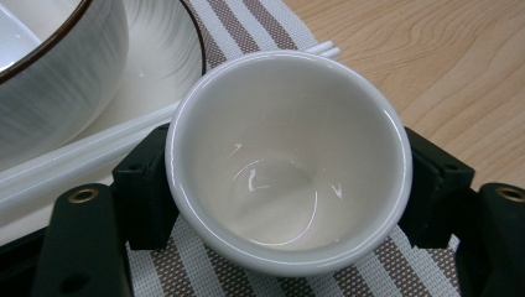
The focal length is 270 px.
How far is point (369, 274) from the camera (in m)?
0.121
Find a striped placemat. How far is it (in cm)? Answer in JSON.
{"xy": [247, 26], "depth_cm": 18.4}
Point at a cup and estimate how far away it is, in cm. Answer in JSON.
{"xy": [289, 157], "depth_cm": 12.0}
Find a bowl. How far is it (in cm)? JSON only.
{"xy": [61, 73], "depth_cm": 8.0}
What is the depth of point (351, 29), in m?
0.187
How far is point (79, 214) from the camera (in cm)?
6.4
